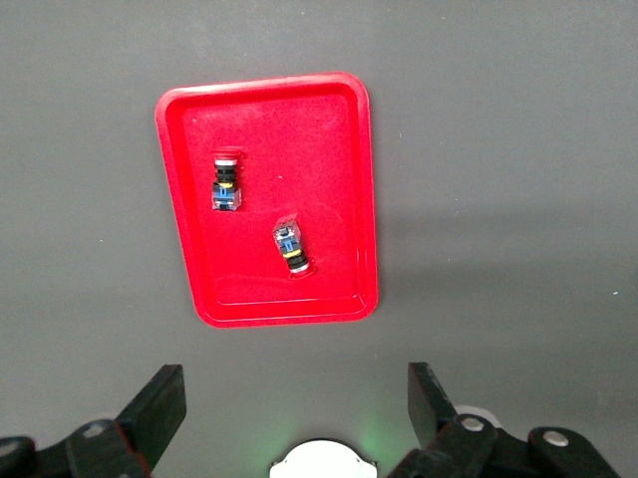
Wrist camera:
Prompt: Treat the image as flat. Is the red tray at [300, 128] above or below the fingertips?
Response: Above.

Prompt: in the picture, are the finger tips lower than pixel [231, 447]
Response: No.

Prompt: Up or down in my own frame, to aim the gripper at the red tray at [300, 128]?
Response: Up.

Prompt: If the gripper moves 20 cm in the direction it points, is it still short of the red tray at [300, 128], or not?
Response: Yes.

